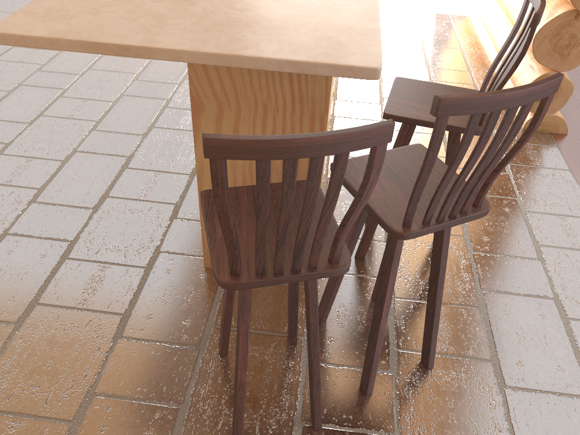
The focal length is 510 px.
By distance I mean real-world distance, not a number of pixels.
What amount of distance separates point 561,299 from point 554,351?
1.17 ft

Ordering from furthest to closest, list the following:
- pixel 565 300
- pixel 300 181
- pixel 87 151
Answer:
pixel 87 151 > pixel 565 300 > pixel 300 181

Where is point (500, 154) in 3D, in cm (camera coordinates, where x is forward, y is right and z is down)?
(142, 59, -18)

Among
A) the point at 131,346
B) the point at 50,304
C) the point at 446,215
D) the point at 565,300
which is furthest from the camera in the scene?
the point at 565,300

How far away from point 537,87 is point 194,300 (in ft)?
5.59

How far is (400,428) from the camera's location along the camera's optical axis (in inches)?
76.8

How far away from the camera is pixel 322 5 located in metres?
1.87

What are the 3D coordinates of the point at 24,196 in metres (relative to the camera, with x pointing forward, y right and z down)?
(2.92, -1.52, -0.12)

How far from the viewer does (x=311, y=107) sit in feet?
6.34

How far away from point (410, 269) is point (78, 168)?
2.08 meters

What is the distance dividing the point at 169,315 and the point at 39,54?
326 cm

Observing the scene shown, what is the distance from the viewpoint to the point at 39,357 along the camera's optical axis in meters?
2.11

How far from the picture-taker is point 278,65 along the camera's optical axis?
1.48 meters

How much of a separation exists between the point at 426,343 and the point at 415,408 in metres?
0.26

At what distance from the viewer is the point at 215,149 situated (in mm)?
1013

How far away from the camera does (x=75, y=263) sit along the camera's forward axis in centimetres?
254

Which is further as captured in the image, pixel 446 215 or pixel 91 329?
pixel 91 329

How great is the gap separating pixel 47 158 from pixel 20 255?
888 mm

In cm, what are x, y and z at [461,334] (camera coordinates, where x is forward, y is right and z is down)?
(231, 78, 53)

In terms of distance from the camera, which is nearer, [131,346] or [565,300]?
[131,346]

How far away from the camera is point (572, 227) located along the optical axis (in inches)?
116

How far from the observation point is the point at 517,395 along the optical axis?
208 cm

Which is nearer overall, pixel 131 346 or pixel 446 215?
pixel 446 215
